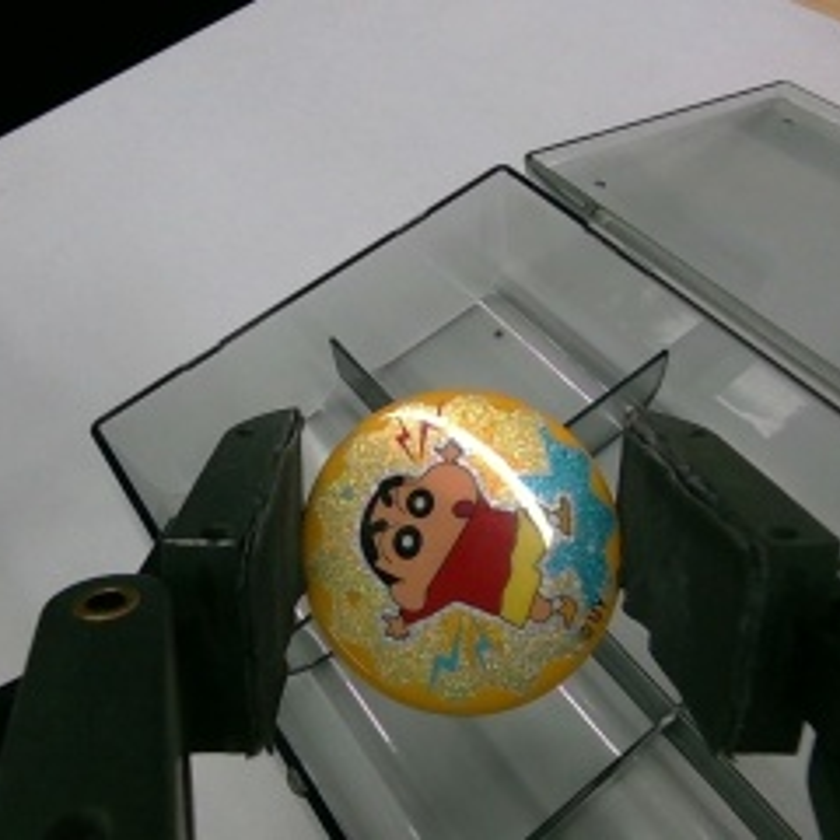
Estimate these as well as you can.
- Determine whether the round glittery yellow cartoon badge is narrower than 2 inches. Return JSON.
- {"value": true}
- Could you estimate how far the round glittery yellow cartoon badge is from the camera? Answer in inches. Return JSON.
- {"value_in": 3.4}
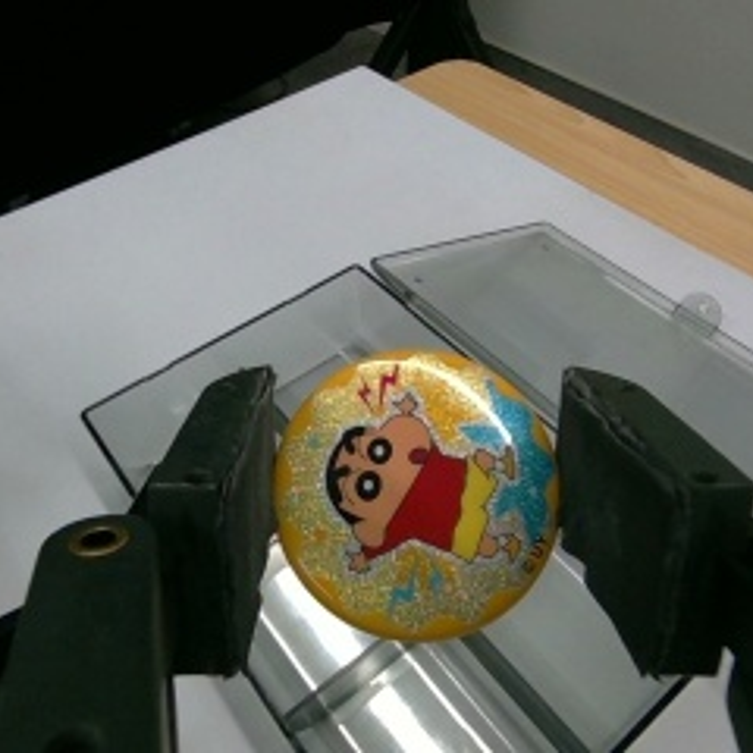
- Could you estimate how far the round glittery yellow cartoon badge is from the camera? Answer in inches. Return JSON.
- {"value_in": 3.4}
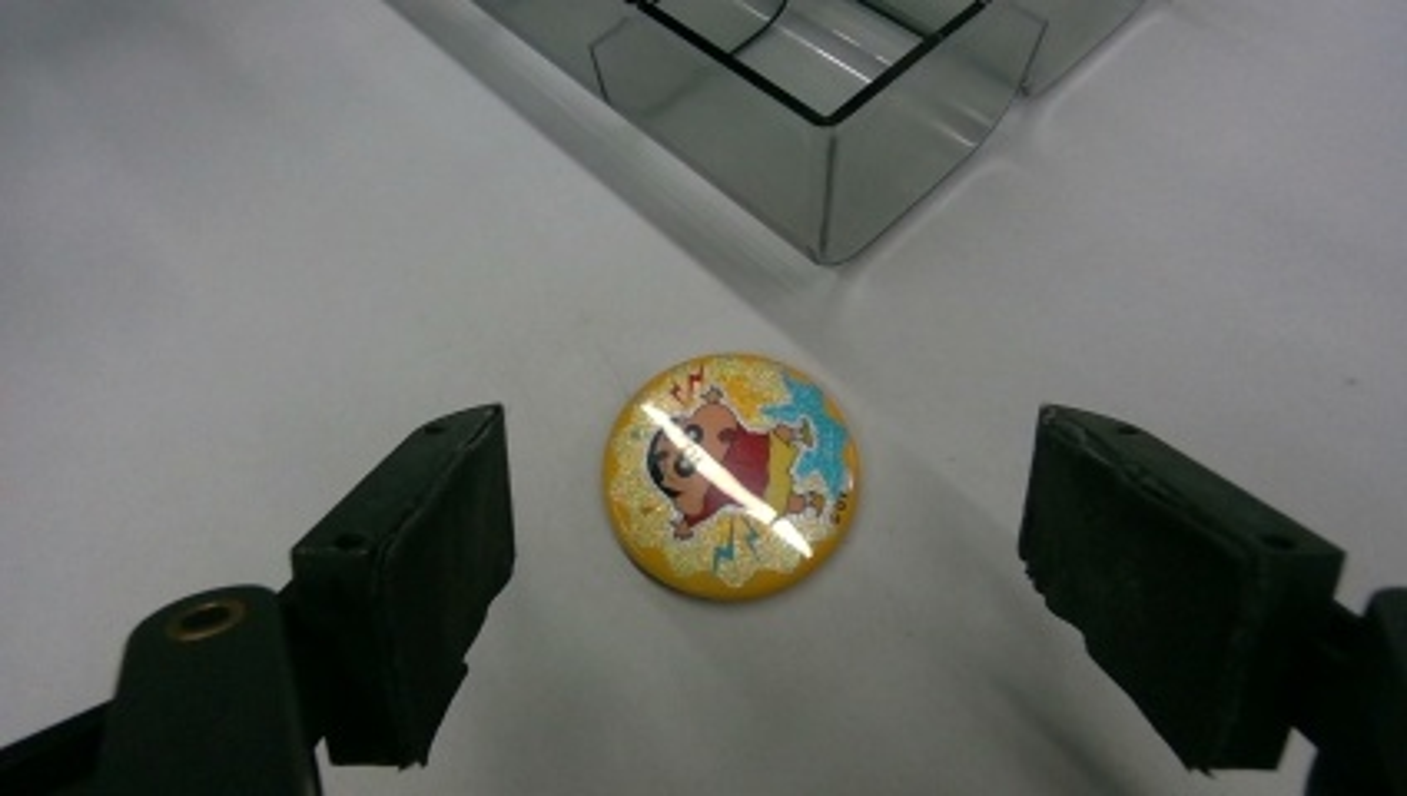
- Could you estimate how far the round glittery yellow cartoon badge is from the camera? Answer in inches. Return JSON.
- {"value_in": 4.8}
